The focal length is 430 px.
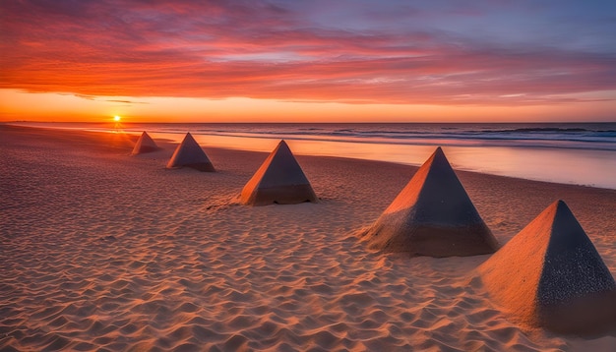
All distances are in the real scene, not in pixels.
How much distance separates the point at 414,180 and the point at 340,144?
106 ft

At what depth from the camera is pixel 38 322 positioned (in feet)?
13.9

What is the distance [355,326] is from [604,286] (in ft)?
8.05

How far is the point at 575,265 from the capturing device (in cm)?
424

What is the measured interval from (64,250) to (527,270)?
634cm

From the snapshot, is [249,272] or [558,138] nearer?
[249,272]

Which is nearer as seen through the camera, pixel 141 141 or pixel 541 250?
pixel 541 250

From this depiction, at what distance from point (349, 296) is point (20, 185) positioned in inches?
445

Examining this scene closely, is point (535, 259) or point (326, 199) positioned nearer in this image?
point (535, 259)

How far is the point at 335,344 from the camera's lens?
152 inches

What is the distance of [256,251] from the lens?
264 inches

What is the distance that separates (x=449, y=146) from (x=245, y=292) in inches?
1332

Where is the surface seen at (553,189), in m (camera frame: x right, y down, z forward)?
(7.90, 0.43, 13.94)

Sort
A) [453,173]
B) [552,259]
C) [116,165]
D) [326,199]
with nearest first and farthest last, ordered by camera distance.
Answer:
[552,259] → [453,173] → [326,199] → [116,165]

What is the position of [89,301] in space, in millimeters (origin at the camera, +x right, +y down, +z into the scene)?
(-2395, 1372, 4734)

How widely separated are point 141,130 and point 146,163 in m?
56.8

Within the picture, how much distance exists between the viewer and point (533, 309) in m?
4.21

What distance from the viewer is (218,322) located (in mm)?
4250

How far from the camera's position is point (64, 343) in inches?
151

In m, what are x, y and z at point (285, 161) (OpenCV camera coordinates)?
(-0.52, -0.34, 10.22)

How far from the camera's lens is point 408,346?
3.83 m

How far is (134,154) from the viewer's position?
74.9 feet

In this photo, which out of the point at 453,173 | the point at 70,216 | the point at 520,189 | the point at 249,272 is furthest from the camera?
the point at 520,189
